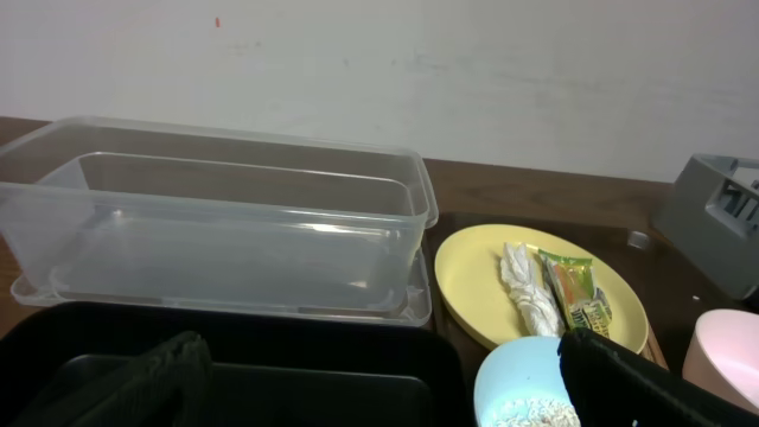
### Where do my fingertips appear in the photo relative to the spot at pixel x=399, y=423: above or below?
Above

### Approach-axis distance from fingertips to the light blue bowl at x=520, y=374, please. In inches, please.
5

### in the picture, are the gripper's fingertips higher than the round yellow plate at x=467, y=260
No

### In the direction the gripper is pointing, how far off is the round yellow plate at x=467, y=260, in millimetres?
256

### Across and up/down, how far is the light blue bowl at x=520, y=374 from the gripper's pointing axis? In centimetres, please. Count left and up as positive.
-9, -14

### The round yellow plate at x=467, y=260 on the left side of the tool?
No

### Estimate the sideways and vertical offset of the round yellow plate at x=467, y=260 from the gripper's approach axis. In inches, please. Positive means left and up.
-3, -5

